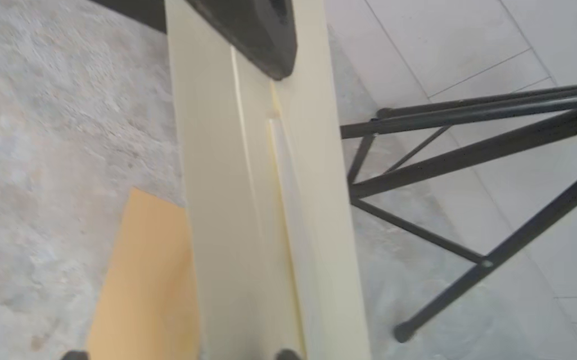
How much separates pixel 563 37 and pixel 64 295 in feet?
1.90

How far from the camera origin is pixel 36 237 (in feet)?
0.97

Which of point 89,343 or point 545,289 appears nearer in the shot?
point 89,343

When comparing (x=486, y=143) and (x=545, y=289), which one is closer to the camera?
(x=486, y=143)

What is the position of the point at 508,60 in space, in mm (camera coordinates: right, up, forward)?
(252, 137, 546)

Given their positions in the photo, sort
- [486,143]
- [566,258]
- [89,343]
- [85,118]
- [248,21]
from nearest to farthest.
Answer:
[248,21], [89,343], [85,118], [486,143], [566,258]

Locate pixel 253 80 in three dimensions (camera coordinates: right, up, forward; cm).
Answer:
(-1.0, 2.7, 11.0)

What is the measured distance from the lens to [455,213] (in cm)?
67.9

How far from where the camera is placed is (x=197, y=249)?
93mm

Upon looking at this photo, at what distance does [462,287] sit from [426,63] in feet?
0.92

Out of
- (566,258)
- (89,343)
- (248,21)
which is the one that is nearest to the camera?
(248,21)

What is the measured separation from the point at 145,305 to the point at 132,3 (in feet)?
1.04

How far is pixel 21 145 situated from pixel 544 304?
730 mm

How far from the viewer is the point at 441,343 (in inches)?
24.08

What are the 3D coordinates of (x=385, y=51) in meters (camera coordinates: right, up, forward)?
(0.133, 0.178, 0.613)

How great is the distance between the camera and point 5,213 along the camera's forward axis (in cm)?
28.4

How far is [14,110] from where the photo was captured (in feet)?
1.00

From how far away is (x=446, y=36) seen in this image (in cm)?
56.5

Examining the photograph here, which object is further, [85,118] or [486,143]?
[486,143]

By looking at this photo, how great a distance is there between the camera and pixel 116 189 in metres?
0.36

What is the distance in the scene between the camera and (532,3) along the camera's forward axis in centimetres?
50.7

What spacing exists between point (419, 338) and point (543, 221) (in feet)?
0.80

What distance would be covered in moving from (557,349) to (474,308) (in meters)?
0.12
